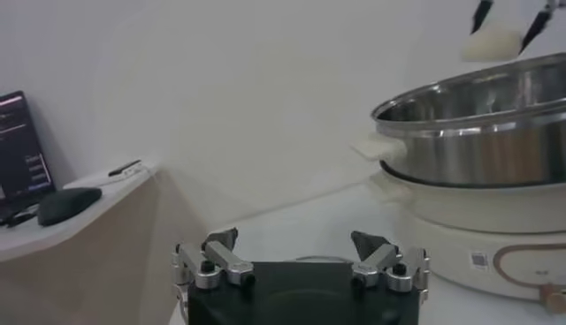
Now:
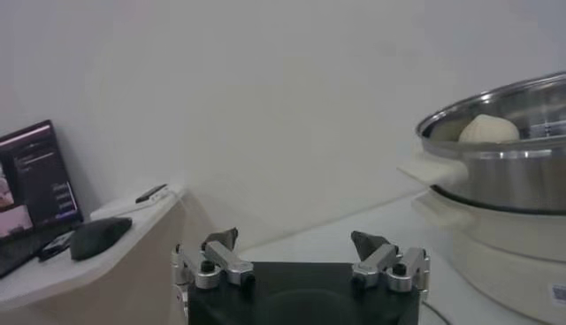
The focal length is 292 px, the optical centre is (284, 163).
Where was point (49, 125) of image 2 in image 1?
[21, 97]
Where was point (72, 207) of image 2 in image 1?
[45, 180]
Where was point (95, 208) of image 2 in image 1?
[69, 181]
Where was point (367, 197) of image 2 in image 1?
[335, 180]
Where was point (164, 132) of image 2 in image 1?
[140, 108]
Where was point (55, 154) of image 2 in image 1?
[27, 126]
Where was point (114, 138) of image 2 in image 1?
[89, 112]
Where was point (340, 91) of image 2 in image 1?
[312, 76]
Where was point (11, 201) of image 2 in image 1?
out of view
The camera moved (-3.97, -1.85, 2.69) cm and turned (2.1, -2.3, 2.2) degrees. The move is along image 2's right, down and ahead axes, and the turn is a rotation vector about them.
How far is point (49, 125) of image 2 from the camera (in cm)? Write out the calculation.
Match in image 1: (21, 97)
Lens distortion: small
Without the rotation = (21, 97) rotated by (-2.1, 2.3, -2.2) degrees = (41, 120)
Disparity in x = 41 - 49 = -8 px, too small to triangulate
Depth by eye ~ 65.9 cm
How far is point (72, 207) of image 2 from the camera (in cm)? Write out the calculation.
Match in image 1: (45, 180)
Lens distortion: small
Without the rotation = (45, 180) rotated by (-2.1, 2.3, -2.2) degrees = (64, 199)
Disparity in x = 64 - 72 = -8 px, too small to triangulate
Depth by eye ~ 67.3 cm
